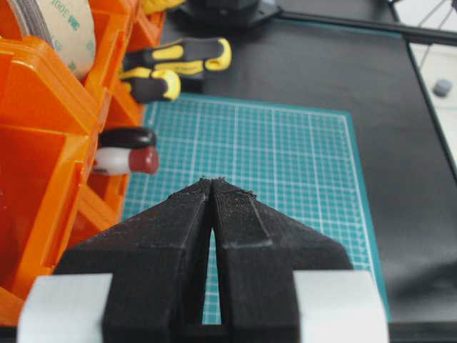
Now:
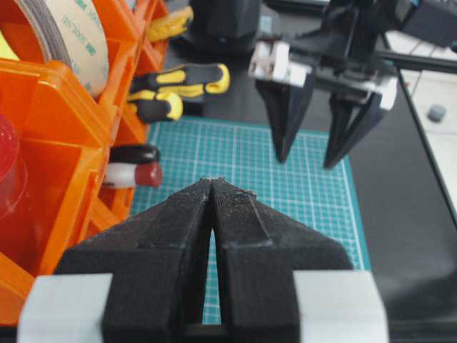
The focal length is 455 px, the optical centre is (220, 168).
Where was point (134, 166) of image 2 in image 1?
[128, 151]
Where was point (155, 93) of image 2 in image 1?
[150, 71]
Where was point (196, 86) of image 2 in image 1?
[195, 62]
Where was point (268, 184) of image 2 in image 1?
[271, 165]
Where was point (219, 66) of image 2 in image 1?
[220, 40]
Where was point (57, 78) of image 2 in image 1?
[34, 57]
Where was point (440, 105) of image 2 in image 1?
[446, 79]
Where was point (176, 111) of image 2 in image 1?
[174, 90]
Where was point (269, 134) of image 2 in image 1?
[272, 112]
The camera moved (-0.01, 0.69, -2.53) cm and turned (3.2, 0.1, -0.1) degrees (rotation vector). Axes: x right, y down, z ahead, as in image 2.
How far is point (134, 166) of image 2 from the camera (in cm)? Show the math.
Match in image 1: (128, 151)
Lens distortion: small
With the camera's turn undone = (128, 151) rotated by (-3.2, -0.1, 0.1) degrees = (127, 176)
Disparity in y = 176 − 166 = 10 px
Pixels from centre = 176 − 168 = 8 px
Depth = (focal length × move down − pixels from centre × move ahead) ÷ disparity = (455 × 0.69 − 8 × (-2.53)) ÷ 10 = (313.95 − (-20.24)) ÷ 10 = 334.19 ÷ 10 = 33.4 cm
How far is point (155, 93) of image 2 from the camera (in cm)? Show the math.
Match in image 1: (150, 71)
Lens distortion: small
With the camera's turn undone = (150, 71) rotated by (-3.2, -0.1, 0.1) degrees = (150, 97)
Disparity in x = 150 − 155 = -5 px, too small to triangulate
Depth ≈ 39.2 cm
